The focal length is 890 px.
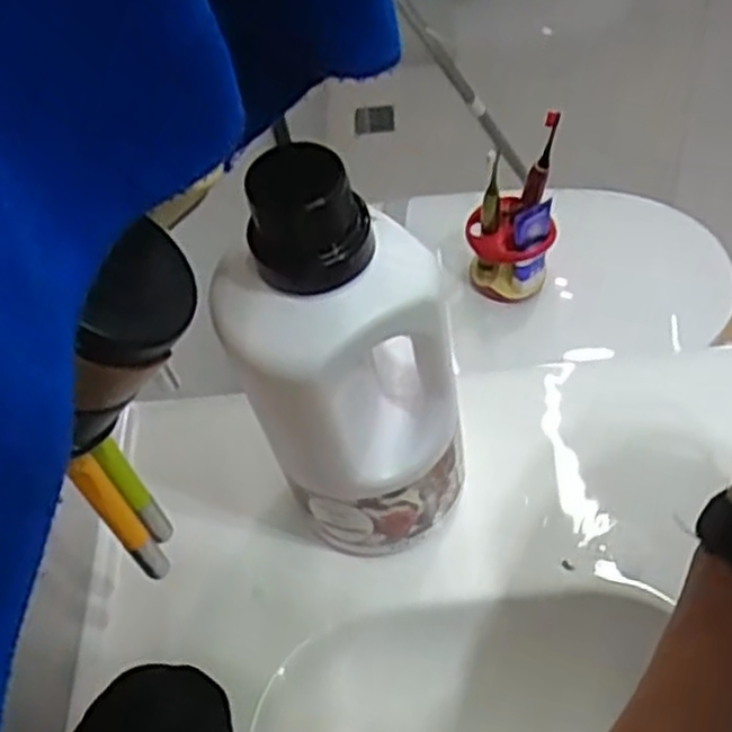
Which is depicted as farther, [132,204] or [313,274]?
[313,274]

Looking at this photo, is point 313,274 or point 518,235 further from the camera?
point 518,235

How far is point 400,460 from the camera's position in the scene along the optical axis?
1.758ft

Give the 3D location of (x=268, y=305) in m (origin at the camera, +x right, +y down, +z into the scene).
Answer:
(-0.047, -0.029, 0.448)

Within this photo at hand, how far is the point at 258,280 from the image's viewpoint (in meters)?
0.45

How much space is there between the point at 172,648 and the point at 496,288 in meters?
0.79

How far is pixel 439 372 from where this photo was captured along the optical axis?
19.65 inches

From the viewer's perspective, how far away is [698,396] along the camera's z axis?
0.66m

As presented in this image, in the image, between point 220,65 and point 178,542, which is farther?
point 178,542

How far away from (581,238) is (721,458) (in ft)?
2.69

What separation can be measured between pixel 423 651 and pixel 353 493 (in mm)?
137

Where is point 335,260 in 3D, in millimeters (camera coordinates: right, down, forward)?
(-14, -49, 432)

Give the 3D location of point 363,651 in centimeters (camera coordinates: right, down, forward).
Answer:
(-0.2, 19.2, 58.8)

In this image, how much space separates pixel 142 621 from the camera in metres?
0.60

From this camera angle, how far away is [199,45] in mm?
292

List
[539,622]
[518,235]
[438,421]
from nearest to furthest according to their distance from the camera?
1. [438,421]
2. [539,622]
3. [518,235]

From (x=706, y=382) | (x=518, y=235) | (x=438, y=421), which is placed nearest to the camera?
(x=438, y=421)

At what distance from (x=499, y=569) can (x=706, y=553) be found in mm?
210

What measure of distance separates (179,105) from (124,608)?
0.41 metres

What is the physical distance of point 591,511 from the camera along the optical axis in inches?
23.91

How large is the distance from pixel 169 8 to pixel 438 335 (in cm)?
22.7

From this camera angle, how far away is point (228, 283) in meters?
0.46

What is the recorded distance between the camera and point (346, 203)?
0.43 m
